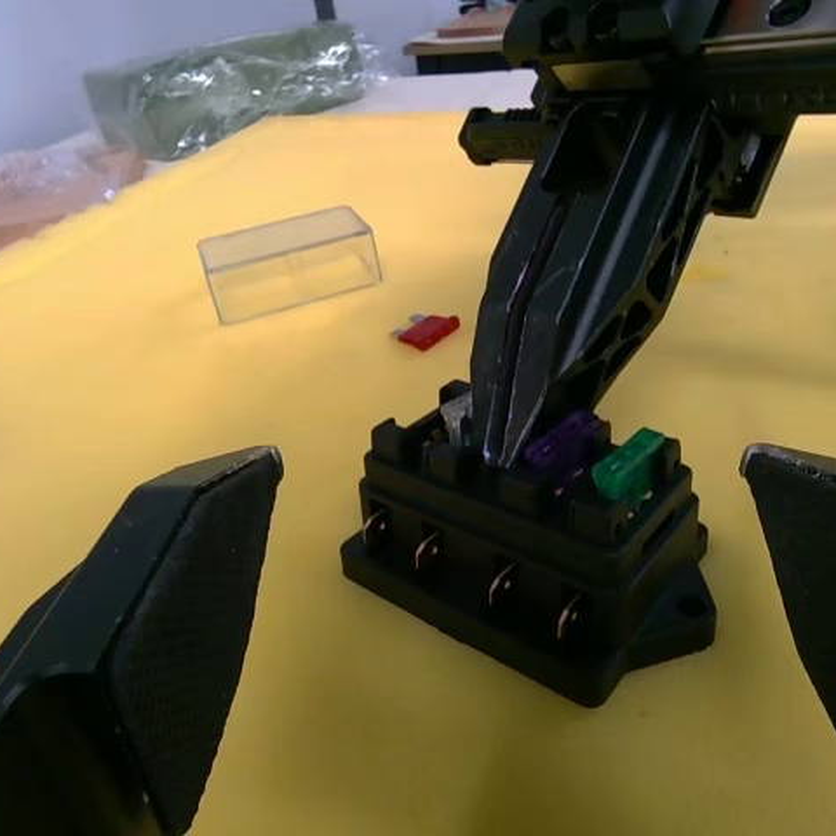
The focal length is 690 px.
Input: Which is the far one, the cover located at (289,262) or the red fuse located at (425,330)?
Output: The cover.
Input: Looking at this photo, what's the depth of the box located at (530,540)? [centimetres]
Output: 12.5 centimetres.
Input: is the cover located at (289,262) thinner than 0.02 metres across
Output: No.
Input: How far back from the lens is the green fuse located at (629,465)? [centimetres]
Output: 12.1 centimetres.
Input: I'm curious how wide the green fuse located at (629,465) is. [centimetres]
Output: 1.0 centimetres.
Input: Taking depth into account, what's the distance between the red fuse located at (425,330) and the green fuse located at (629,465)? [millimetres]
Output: 128 millimetres.
